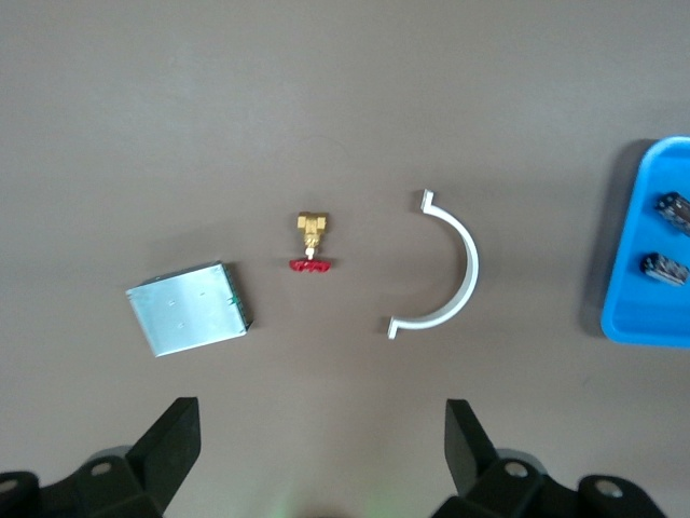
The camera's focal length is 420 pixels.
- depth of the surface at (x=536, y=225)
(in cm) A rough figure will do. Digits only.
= 54
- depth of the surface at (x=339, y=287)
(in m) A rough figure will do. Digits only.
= 0.56
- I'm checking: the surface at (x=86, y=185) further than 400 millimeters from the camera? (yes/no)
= yes
